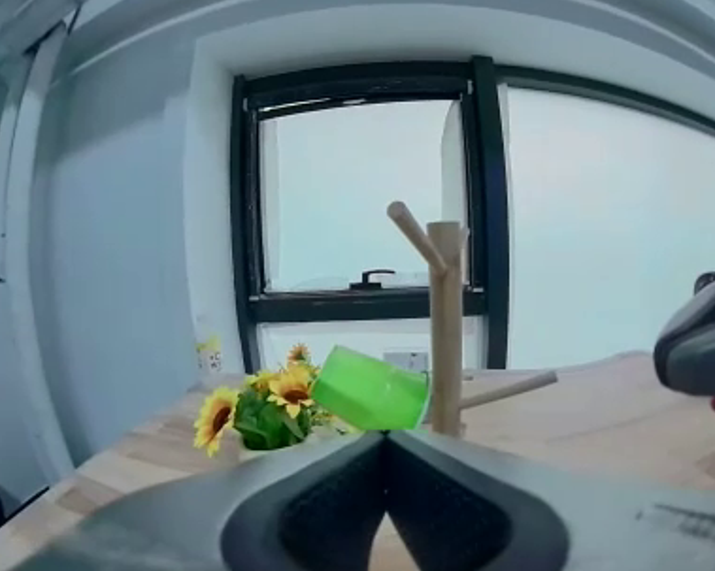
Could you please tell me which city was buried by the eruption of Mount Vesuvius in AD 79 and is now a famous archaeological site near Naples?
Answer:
That city was Pompeii, though nearby Herculaneum was buried as well.
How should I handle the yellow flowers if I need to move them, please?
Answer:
Please lift them by the base and keep them upright so that the petals and stems aren't crushed.
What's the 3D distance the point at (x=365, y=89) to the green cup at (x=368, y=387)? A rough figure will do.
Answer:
1.05 m
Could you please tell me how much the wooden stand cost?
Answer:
Sorry, the photo can't show its price.
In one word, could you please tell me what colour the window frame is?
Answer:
Black
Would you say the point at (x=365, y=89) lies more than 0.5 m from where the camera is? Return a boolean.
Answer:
True
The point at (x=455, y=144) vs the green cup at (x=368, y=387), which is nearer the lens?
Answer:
The green cup at (x=368, y=387)
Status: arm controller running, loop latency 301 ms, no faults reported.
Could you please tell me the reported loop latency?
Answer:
It's 301 ms.
